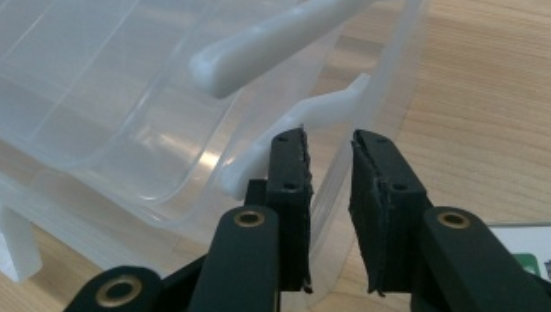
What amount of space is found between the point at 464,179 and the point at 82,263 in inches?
8.91

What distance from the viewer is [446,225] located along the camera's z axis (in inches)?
2.66

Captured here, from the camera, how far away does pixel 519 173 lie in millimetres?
186

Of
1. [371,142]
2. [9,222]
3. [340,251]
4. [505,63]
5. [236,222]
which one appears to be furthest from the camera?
[505,63]

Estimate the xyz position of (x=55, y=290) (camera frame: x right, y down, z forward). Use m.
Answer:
(-0.129, 0.079, 0.229)

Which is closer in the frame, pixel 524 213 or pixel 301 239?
pixel 301 239

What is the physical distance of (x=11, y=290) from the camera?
0.776 ft

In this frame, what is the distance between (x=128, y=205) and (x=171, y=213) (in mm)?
31

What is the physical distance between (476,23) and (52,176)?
30.8 cm

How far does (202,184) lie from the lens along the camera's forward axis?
23.5 centimetres

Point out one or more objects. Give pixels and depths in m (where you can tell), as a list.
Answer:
- box wall (388, 60)
- white card (548, 246): 0.169 m

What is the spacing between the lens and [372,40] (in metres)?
0.246

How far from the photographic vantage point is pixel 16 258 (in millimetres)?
166

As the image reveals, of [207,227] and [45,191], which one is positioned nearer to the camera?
[207,227]

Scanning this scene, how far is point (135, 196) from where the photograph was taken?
243 mm

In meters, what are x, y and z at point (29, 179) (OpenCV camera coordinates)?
(-0.173, 0.016, 0.271)

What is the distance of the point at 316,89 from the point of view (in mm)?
241
